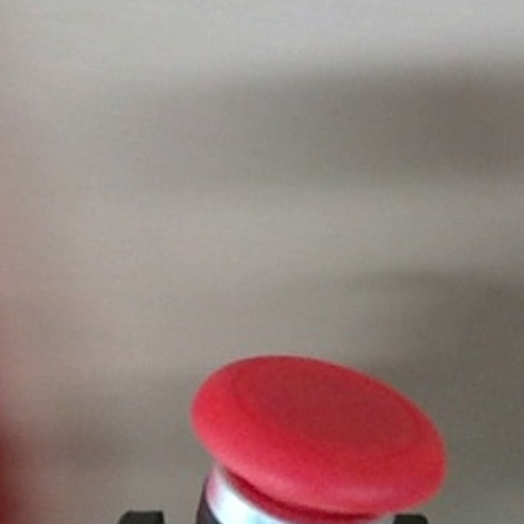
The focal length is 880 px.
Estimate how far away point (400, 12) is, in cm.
22.2
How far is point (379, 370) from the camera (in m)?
0.25
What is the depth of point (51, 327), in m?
0.26
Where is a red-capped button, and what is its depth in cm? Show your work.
Position in the image: (332, 448)
Opposite edges: (200, 440), (438, 440)
Span in pixels = 438 − 200 = 238 px
True span ≈ 3.8 cm
Depth = focal length × true span ÷ span in pixels = 880 × 3.8 ÷ 238 = 14.1 cm
